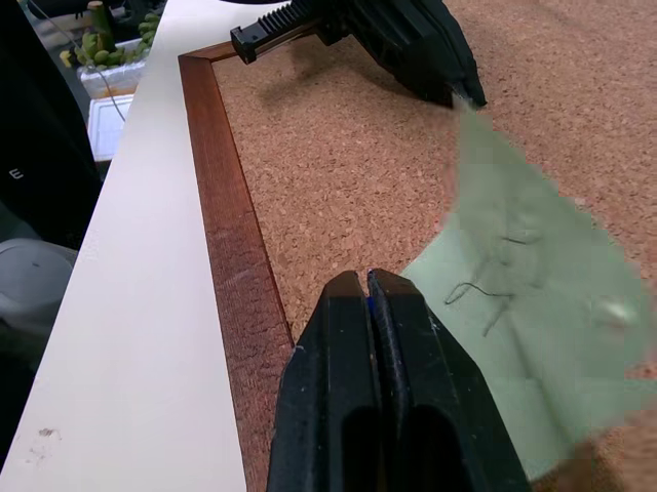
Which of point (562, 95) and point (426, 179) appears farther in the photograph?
point (562, 95)

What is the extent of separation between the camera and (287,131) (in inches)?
6.81

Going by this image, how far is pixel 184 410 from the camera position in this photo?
11.0 centimetres

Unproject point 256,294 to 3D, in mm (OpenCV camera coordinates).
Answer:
(-20, 14, 119)

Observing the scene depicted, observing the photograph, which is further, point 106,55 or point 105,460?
point 106,55

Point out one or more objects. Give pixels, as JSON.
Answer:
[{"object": "green note", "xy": [533, 337]}]

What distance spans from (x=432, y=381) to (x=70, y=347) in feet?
0.399

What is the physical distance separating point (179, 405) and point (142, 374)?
0.017 meters

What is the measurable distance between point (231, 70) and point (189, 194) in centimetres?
9.1

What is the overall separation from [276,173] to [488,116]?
0.284 feet

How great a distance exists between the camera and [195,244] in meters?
0.151

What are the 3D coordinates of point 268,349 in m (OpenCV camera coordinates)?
(-0.014, 0.027, 0.107)

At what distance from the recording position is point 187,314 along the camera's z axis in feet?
0.430

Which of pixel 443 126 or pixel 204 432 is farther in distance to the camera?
pixel 443 126

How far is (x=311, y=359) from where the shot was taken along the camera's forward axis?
0.068 metres

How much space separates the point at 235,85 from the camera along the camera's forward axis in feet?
0.685

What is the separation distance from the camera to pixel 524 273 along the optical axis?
0.108 meters

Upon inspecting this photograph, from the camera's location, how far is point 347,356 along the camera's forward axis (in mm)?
66
